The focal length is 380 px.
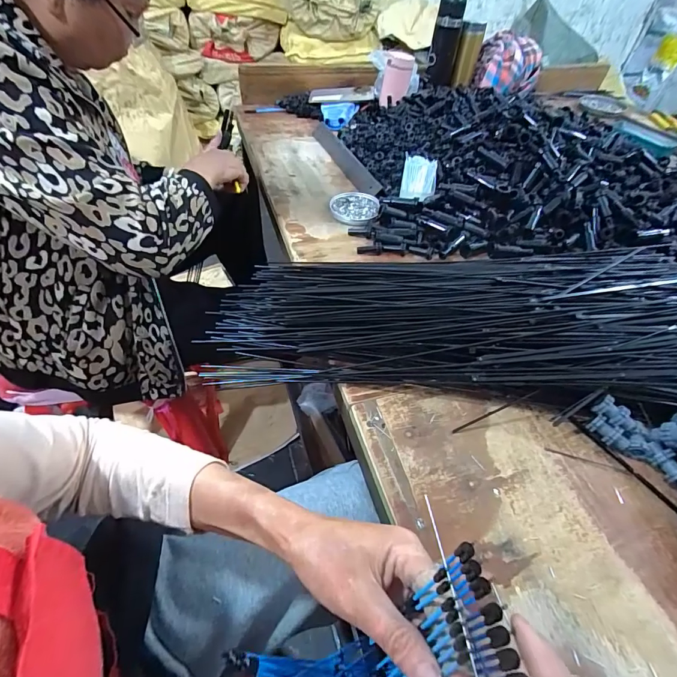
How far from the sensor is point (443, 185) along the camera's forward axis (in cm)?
66.3

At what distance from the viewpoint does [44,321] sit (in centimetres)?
58.8

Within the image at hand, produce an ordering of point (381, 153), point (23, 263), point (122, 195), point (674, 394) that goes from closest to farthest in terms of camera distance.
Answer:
point (674, 394), point (122, 195), point (23, 263), point (381, 153)

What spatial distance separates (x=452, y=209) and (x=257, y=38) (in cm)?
175.4

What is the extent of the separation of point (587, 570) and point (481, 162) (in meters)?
0.63

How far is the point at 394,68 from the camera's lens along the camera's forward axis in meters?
0.90

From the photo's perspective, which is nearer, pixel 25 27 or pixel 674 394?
pixel 674 394

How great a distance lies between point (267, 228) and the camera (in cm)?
96.8

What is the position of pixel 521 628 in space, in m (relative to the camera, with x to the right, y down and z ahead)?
(0.083, 0.132, 0.175)

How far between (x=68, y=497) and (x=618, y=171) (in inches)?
37.50

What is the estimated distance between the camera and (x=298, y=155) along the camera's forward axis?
80.7cm

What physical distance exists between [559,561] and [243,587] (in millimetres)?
285

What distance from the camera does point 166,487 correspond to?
31.5 centimetres

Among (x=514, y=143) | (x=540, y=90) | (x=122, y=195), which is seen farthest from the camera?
(x=540, y=90)

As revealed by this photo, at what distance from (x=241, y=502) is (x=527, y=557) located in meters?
0.25

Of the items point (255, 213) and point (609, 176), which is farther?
point (255, 213)

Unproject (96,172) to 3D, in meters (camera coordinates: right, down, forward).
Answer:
(-0.287, -0.196, 0.455)

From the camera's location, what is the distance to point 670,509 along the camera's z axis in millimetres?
361

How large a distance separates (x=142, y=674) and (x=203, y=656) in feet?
0.17

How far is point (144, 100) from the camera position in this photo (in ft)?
5.36

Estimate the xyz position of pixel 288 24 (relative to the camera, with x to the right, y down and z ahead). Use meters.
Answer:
(-0.224, -1.421, 1.738)

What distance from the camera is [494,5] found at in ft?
7.09

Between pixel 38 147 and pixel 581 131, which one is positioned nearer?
pixel 38 147
